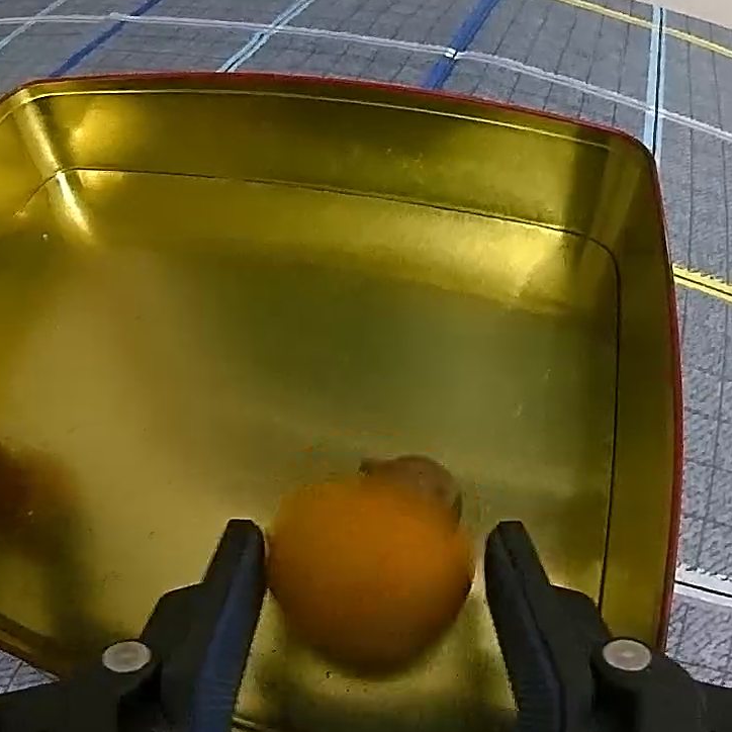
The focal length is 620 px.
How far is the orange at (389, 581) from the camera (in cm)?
11.4
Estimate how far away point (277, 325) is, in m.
0.193
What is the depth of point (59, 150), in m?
0.224
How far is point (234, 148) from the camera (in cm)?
21.2
